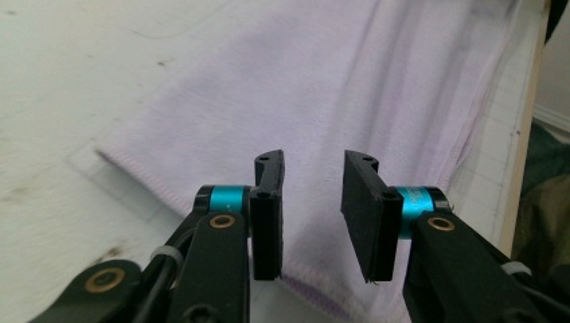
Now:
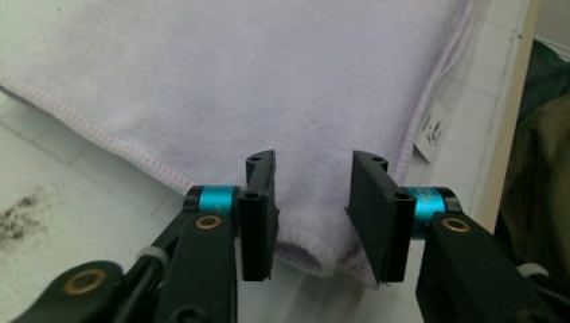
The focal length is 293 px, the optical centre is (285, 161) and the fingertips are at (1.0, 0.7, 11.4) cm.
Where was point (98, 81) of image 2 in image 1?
[177, 155]
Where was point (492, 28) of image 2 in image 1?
[495, 124]
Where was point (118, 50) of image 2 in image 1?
[194, 130]
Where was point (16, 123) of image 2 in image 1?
[105, 181]
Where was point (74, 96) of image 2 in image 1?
[160, 168]
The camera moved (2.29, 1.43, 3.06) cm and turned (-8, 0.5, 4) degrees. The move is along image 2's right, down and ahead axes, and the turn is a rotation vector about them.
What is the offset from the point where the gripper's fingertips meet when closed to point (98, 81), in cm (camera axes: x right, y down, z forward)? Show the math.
In image 1: (177, 155)
Lens distortion: small
With the camera's turn undone = (177, 155) rotated by (8, -0.5, -4) degrees = (171, 121)
Shift in x = 171 - 98 = 73 px
Pixels from centre = 171 - 285 = -114 px
Depth = (focal length · move right - pixels from centre · move ahead) / shift = (293 · 2.29 - (-114) · 3.06) / 73 = (670.97 - (-348.84)) / 73 = 1019.81 / 73 = 14.0 cm
Right of the camera = (x - centre x) · depth / focal length = (98 - 285) · 14.0 / 293 = -8.9 cm
Down from the camera = (y - centre y) · depth / focal length = (81 - 161) · 14.0 / 293 = -3.8 cm
From the fingertips = (right, down, depth) - fingertips = (-8.9, -3.8, 14.0) - (1.0, 0.7, 11.4) = (-9.9, -4.5, 2.6) cm
Between the fingers? no
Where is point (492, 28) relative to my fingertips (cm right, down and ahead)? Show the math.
In image 1: (495, 124)
Lens distortion: small
With the camera's turn undone = (495, 124) rotated by (8, -0.5, -4) degrees = (493, 67)
Shift in y = 67 - 28 = 39 px
Pixels from centre = 67 - 161 = -94 px
Depth = (focal length · move down - pixels from centre · move ahead) / shift = (293 · 1.43 - (-94) · 3.06) / 39 = (418.99 - (-287.64)) / 39 = 706.63 / 39 = 18.1 cm
Right of the camera ≈ 13.0 cm
Down from the camera ≈ -8.3 cm
From the fingertips = (right, down, depth) - fingertips = (13.0, -8.3, 18.1) - (1.0, 0.7, 11.4) = (12.0, -9.0, 6.7) cm
Between the fingers? no
